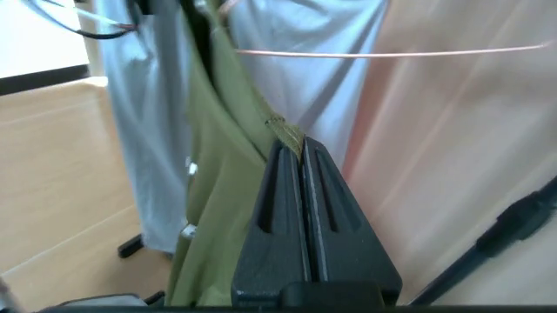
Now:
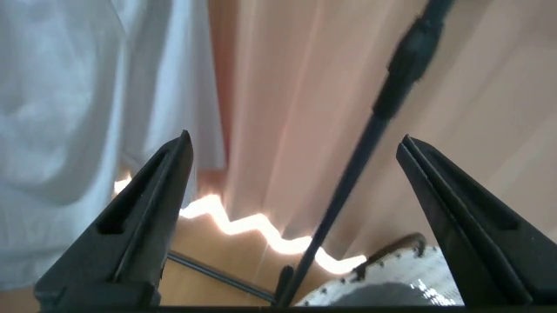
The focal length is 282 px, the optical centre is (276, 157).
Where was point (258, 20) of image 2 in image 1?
[387, 119]
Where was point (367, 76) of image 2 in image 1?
[479, 187]
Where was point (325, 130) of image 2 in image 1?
[423, 219]
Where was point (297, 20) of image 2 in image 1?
[421, 127]
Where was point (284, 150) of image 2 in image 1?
[379, 223]
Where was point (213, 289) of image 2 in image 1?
out of view
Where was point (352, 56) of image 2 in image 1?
[467, 168]
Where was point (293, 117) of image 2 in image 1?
[396, 199]
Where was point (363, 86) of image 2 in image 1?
[472, 194]
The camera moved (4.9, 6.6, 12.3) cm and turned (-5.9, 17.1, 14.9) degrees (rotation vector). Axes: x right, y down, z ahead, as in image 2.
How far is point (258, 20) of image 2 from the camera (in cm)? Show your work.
Match in image 1: (387, 119)
Lens distortion: small
Without the rotation = (387, 119) rotated by (5.9, -17.1, -14.9) degrees = (284, 77)
Disparity in y = 77 - 20 = 57 px
Pixels from centre = 77 - 157 = -80 px
Depth = (focal length * move down - pixels from centre * move ahead) / disparity = (282 * 6.6 - (-80) * 12.3) / 57 = (1861.2 - (-984)) / 57 = 2845.2 / 57 = 49.9 cm
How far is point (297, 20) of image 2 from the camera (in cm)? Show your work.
Match in image 1: (421, 127)
Lens distortion: small
Without the rotation = (421, 127) rotated by (5.9, -17.1, -14.9) degrees = (314, 78)
Disparity in y = 78 - 20 = 58 px
Pixels from centre = 78 - 157 = -79 px
Depth = (focal length * move down - pixels from centre * move ahead) / disparity = (282 * 6.6 - (-79) * 12.3) / 58 = (1861.2 - (-971.7)) / 58 = 2832.9 / 58 = 48.8 cm
